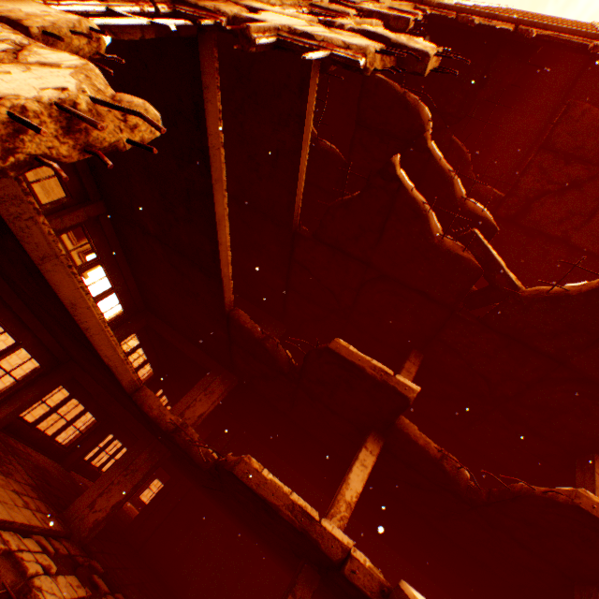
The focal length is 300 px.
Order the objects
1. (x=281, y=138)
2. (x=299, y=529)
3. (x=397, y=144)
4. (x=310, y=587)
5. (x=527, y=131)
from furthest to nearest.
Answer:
(x=527, y=131) → (x=397, y=144) → (x=281, y=138) → (x=310, y=587) → (x=299, y=529)

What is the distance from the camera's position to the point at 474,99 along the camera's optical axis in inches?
382

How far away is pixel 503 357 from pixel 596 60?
26.8 ft

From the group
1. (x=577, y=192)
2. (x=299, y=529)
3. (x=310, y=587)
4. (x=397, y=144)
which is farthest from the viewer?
(x=577, y=192)

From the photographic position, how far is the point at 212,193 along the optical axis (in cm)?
572

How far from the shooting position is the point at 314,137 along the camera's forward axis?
10.2 meters

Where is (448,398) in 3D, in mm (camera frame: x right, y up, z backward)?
(4786, -3166, -9602)

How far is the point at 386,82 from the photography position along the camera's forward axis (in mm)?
7727

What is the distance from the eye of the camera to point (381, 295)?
8.85 metres

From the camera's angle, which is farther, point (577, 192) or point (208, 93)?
point (577, 192)

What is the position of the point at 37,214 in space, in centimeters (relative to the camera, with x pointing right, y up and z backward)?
(-308, 100, -352)

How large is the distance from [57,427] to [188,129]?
50.7 meters

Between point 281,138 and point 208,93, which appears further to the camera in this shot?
point 281,138

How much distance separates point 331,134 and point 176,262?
9.10m

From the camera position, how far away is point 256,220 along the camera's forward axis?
9930 millimetres

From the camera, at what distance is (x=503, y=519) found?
6.63 metres

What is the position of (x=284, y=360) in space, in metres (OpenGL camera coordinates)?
(-0.40, -1.69, -8.23)

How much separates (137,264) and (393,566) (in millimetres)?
14919

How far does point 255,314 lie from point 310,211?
488 cm

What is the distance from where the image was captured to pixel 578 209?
386 inches

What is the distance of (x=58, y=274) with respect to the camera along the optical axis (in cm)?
405

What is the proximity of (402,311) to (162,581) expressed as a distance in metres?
12.3

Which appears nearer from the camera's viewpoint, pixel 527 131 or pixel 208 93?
pixel 208 93
